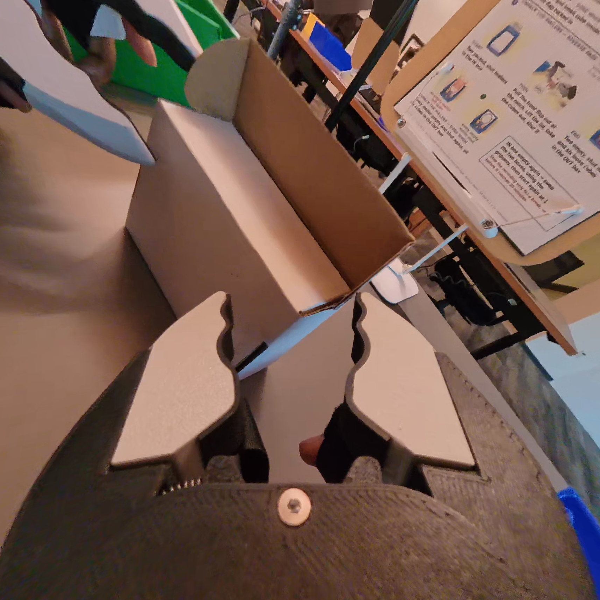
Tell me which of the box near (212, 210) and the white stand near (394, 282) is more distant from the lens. white stand
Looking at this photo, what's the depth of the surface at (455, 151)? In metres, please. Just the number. 0.402
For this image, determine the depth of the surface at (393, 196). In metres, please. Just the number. 2.021
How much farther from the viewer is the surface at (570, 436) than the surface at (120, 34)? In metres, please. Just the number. 2.858
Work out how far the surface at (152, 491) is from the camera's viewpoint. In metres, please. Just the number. 0.053
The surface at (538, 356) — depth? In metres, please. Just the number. 3.810
